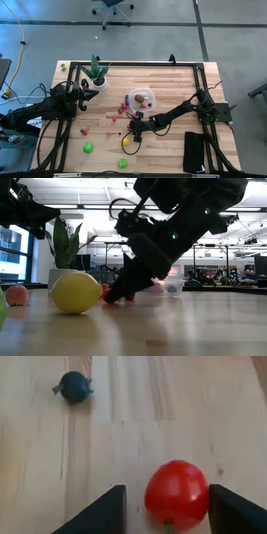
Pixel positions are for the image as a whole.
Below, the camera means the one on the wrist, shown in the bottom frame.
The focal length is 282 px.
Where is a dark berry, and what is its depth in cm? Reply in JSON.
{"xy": [74, 387], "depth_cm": 13.0}
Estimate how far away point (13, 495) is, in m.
0.116
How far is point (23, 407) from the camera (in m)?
0.136
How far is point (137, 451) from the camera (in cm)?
12.7
